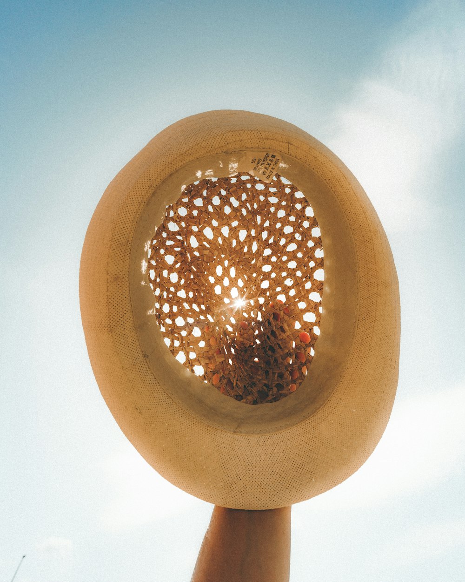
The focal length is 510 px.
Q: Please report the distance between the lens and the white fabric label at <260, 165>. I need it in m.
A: Depth: 0.371m.
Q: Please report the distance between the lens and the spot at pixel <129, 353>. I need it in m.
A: Depth: 0.347m.
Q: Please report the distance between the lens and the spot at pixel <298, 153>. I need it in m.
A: Depth: 0.365m.
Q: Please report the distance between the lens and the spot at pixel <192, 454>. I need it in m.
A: Depth: 0.341m.
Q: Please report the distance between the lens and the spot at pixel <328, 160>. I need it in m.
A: Depth: 0.371m.
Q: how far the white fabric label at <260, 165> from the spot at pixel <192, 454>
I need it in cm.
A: It's about 20.7cm.
